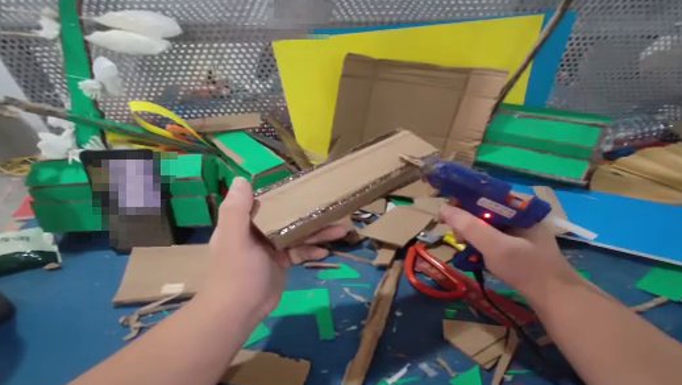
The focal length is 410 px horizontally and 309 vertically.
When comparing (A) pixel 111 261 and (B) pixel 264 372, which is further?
(A) pixel 111 261

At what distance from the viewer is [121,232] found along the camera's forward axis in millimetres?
499

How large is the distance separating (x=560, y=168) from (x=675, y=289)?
10.11 inches

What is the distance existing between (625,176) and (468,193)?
0.48 m

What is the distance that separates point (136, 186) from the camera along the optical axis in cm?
49.2

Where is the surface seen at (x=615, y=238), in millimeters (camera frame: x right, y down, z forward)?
(336, 77, 494)

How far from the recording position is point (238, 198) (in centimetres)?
30.2

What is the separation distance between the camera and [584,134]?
586 mm

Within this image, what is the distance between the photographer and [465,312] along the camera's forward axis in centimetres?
40.6

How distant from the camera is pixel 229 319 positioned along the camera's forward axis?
0.28 meters

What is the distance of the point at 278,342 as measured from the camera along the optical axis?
1.216 feet

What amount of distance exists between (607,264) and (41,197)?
680 millimetres

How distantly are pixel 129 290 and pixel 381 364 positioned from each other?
290 mm

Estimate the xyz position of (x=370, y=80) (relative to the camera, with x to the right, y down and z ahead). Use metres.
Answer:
(0.045, -0.215, 0.655)

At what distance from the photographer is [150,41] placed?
1.827 feet

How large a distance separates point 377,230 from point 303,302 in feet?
0.54

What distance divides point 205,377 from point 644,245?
514mm

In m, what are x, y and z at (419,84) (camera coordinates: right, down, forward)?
(0.117, -0.205, 0.646)

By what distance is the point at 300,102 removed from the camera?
0.67 m
